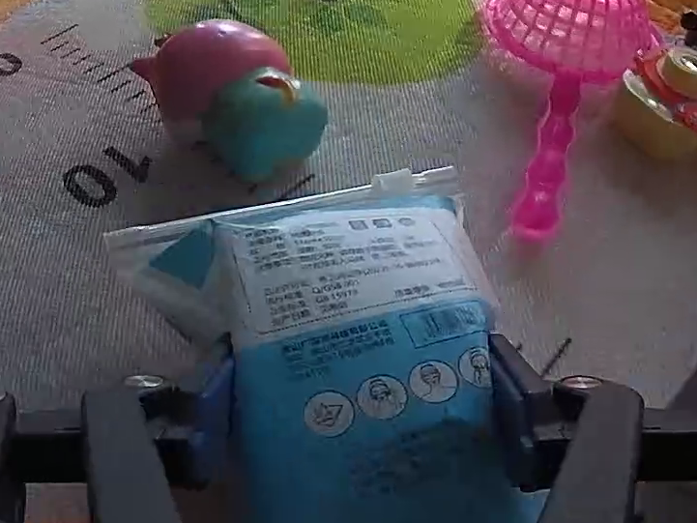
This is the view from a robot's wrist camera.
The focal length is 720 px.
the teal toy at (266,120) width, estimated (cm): 4
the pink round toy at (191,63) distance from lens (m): 0.23
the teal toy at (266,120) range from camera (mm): 225
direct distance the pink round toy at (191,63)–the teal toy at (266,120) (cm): 3
